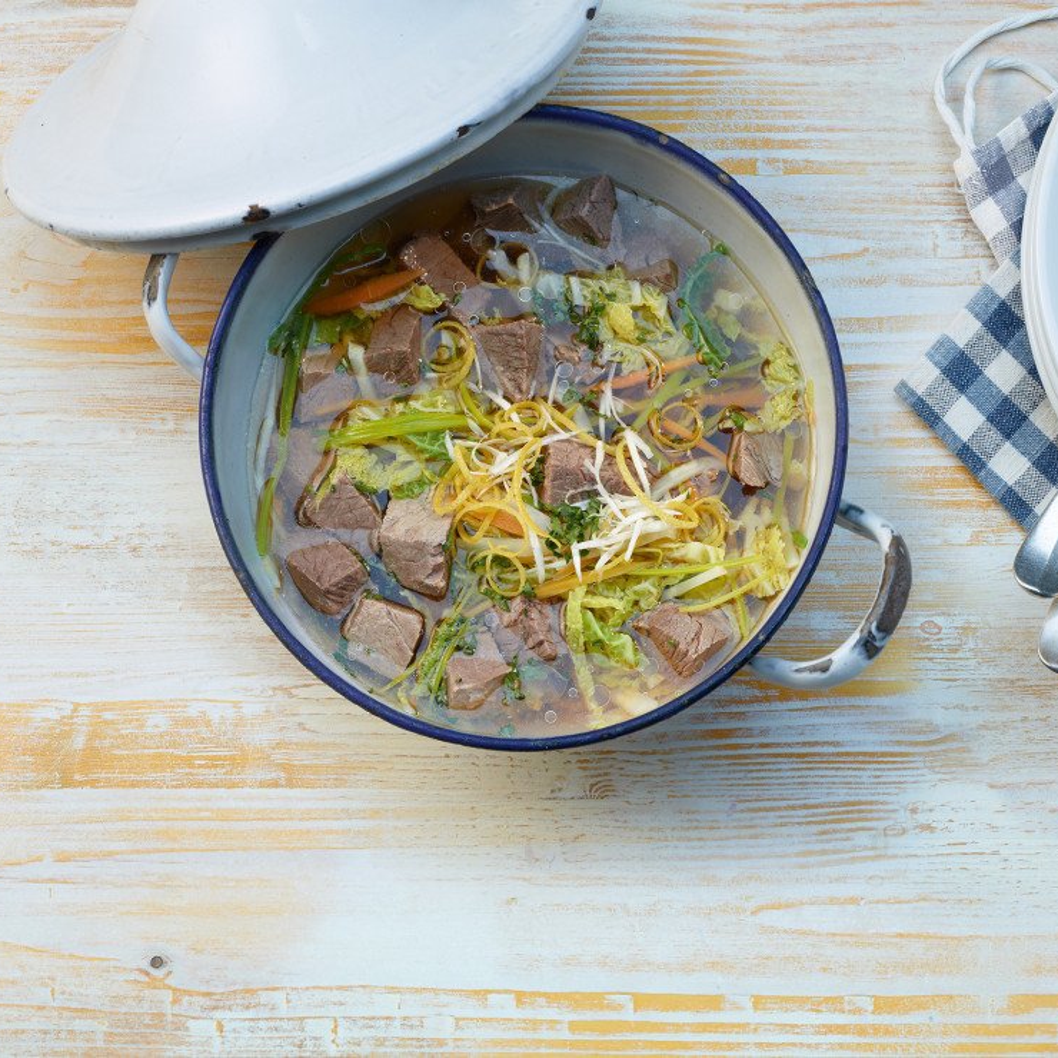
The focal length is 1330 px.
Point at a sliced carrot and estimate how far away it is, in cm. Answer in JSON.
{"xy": [362, 293], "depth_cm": 45.2}
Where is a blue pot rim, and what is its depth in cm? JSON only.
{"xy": [645, 717], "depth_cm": 39.3}
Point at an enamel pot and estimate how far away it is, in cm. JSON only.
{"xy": [532, 155], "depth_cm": 44.8}
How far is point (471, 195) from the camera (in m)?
0.454
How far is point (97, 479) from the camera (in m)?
0.480
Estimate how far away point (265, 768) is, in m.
0.477
